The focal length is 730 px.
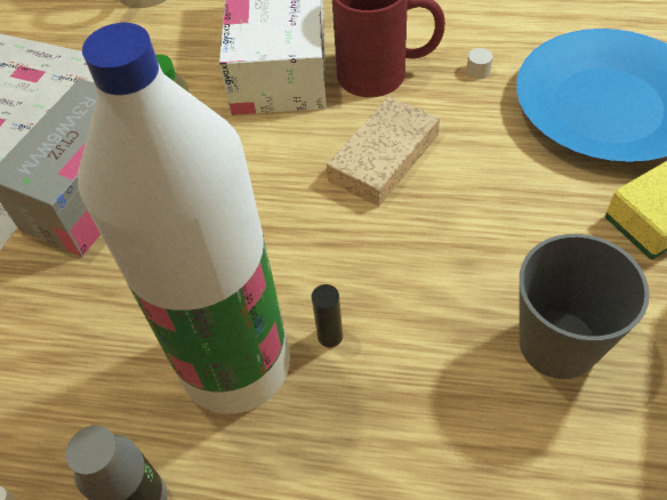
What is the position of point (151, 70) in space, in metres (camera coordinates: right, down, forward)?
(-0.081, -0.080, 0.325)

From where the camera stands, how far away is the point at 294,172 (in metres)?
0.68

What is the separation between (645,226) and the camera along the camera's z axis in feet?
1.94

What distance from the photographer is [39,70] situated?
0.79 meters

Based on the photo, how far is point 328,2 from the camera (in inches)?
32.49

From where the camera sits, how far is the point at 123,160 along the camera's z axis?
13.54 inches

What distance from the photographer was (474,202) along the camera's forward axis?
652 mm

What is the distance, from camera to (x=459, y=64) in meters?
0.76

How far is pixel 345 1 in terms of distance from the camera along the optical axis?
710 millimetres

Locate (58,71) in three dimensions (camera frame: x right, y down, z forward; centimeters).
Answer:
(-29.6, -19.2, 78.5)

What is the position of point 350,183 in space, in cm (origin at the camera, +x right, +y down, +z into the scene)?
(1.5, -6.0, 65.5)

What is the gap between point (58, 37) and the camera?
2.686 feet
